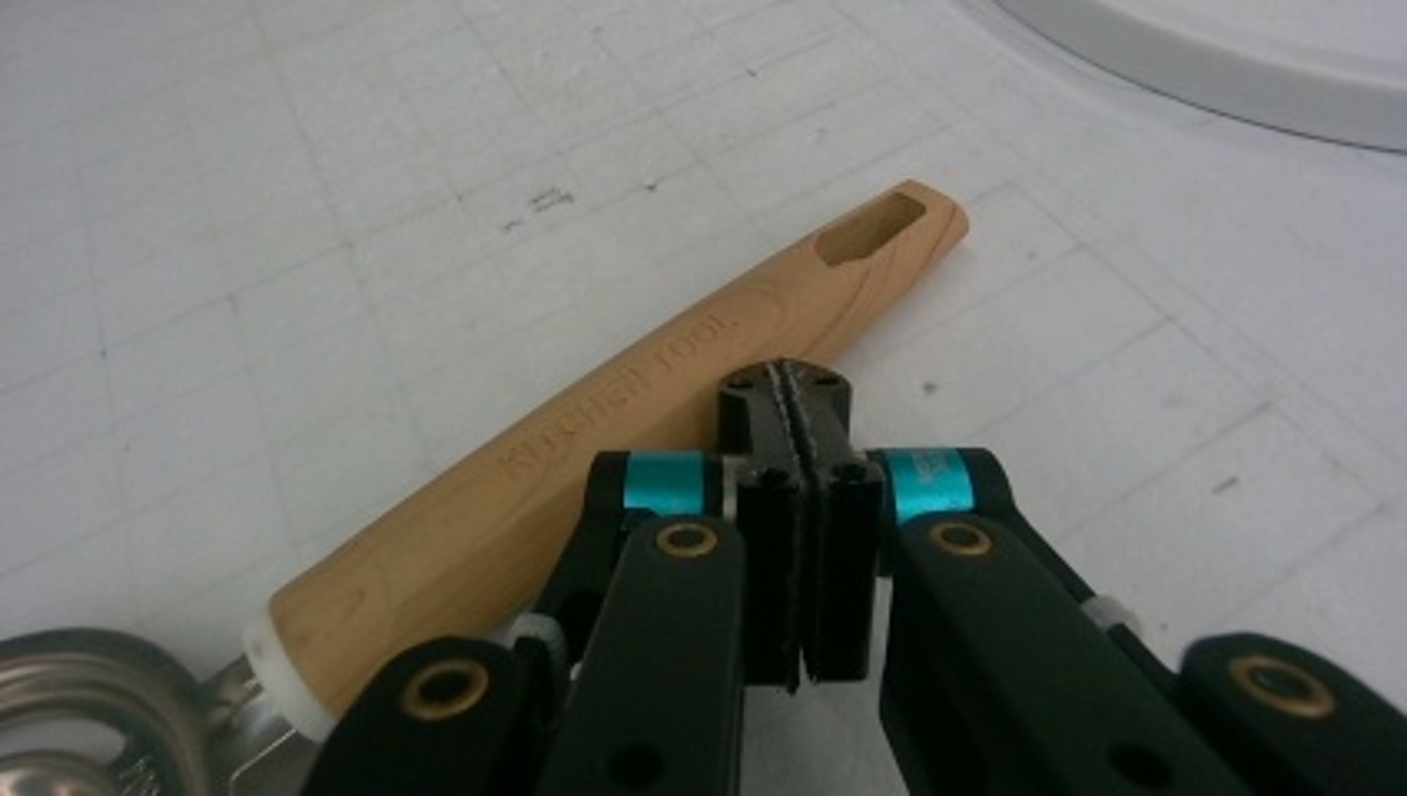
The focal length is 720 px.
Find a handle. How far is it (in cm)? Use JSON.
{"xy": [665, 389], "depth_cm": 9.1}
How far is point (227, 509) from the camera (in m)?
0.115
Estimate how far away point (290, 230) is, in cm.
14.7
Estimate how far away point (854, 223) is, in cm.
11.0
